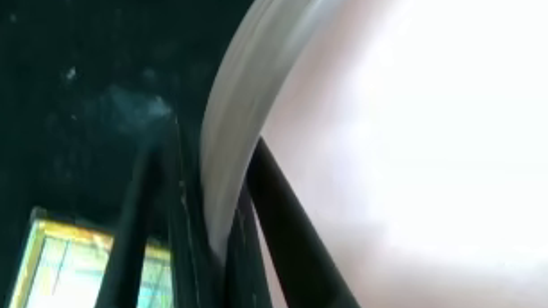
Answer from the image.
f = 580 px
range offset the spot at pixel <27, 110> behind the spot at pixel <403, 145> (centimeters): 4.1
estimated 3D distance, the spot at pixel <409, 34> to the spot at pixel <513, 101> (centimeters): 3.5
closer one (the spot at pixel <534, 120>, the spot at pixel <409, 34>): spot at pixel <409, 34>
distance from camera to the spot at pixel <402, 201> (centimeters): 15.1
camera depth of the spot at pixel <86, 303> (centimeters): 19.3
